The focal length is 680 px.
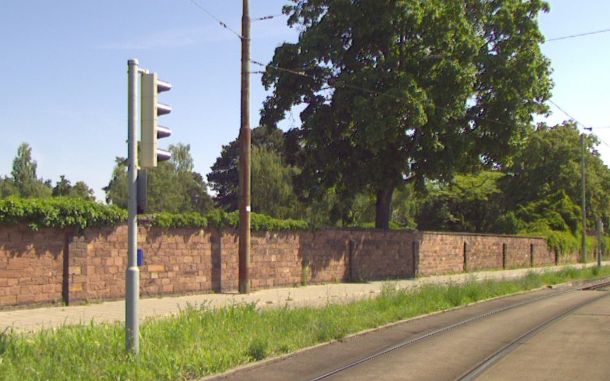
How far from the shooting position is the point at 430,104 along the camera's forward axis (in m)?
25.4

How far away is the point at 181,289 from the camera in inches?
693

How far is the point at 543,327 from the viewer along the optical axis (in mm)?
12989

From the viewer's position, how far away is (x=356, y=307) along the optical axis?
13.9 metres

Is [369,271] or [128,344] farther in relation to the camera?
[369,271]

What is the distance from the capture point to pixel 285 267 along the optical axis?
869 inches

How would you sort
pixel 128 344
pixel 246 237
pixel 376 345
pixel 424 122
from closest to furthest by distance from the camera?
1. pixel 128 344
2. pixel 376 345
3. pixel 246 237
4. pixel 424 122

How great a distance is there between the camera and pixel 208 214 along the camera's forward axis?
18.6m

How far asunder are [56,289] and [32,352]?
725 centimetres

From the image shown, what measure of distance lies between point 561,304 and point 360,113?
914cm

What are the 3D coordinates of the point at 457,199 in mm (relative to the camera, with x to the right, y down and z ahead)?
(17022, 1089, 81702)

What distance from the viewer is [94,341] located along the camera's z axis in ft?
24.0

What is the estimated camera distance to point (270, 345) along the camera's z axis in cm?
926

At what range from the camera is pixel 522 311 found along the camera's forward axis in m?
16.3

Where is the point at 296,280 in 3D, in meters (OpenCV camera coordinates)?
(-0.31, 2.89, 22.51)

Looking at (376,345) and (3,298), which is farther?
(3,298)

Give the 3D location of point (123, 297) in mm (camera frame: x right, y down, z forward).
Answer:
(-4360, 2464, 15780)

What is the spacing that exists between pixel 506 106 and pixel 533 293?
36.1 feet

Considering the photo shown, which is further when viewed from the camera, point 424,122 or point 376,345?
point 424,122

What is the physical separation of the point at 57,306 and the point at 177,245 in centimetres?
442

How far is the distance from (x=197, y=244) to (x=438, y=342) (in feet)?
29.5

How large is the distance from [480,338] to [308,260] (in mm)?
12181

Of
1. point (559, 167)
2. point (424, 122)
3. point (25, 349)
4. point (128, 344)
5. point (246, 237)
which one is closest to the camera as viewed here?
point (25, 349)
